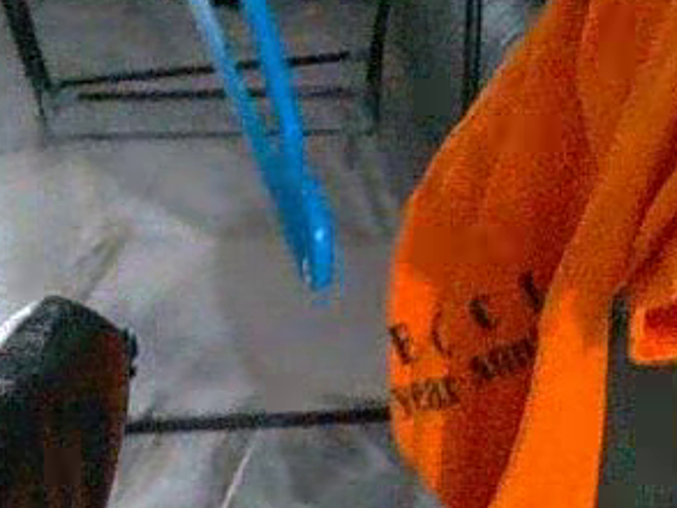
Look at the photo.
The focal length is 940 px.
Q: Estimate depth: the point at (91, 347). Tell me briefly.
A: The camera is separated from the point at (91, 347) by 9.1 centimeters.
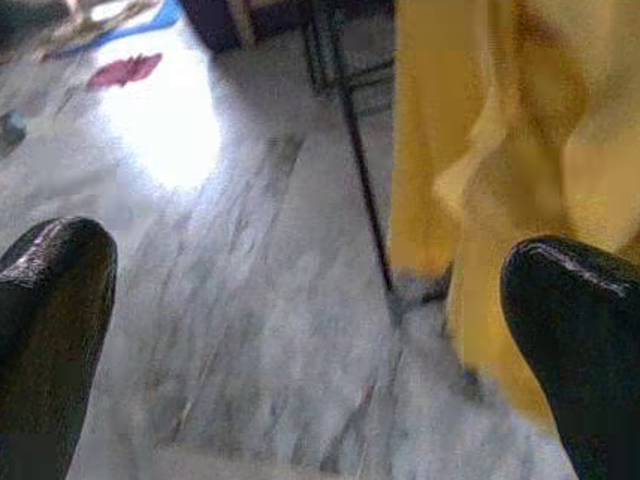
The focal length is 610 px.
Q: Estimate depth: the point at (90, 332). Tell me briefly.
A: The camera is separated from the point at (90, 332) by 8.8 centimeters.
